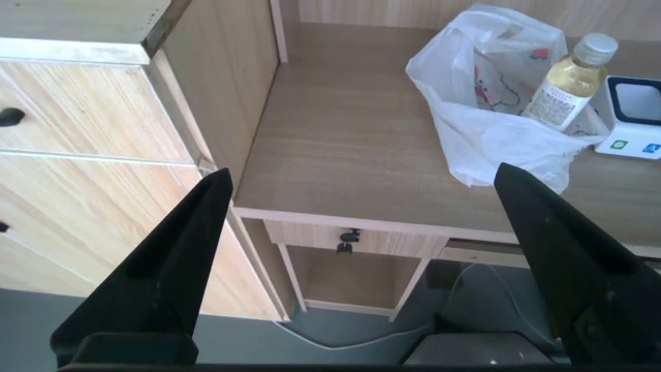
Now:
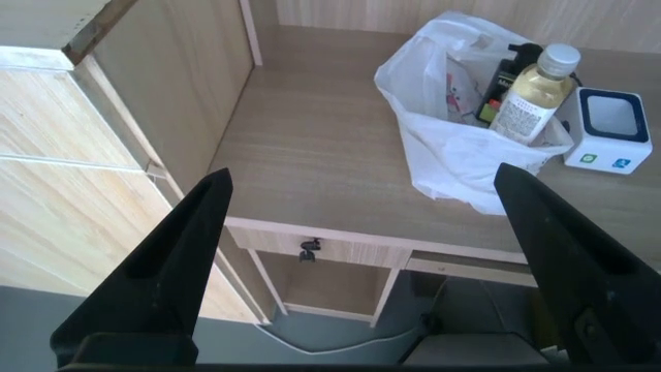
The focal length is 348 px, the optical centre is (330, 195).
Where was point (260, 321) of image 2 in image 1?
[281, 319]
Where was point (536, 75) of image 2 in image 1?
[571, 65]
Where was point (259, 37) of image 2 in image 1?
[285, 34]
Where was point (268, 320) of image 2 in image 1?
[288, 317]
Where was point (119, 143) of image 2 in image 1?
[177, 137]
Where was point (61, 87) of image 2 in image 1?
[131, 81]
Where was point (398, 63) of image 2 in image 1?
[426, 56]
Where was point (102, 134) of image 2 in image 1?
[162, 129]
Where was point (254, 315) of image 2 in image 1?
[277, 312]
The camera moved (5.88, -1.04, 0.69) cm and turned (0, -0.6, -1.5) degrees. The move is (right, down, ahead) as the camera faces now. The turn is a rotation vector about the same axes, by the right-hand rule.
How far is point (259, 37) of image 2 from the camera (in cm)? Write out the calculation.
Same point in image 1: (285, 34)
Lens distortion: small
Corrected for the turn = (285, 34) rotated by (0, 0.6, 1.5) degrees = (293, 33)
Parallax in x = 293 - 259 = 34 px
Pixels from centre = 293 - 330 = -37 px
Depth = (focal length · move right - pixels from centre · move ahead) / parallax = (348 · 5.88 - (-37) · 0.69) / 34 = (2046.24 - (-25.53)) / 34 = 2071.77 / 34 = 60.9 cm
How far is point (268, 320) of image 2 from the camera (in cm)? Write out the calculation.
Same point in image 1: (288, 317)
Lens distortion: small
Corrected for the turn = (288, 317) rotated by (0, 0.6, 1.5) degrees = (289, 316)
Parallax in x = 289 - 268 = 21 px
Pixels from centre = 289 - 330 = -41 px
Depth = (focal length · move right - pixels from centre · move ahead) / parallax = (348 · 5.88 - (-41) · 0.69) / 21 = (2046.24 - (-28.29)) / 21 = 2074.53 / 21 = 98.8 cm
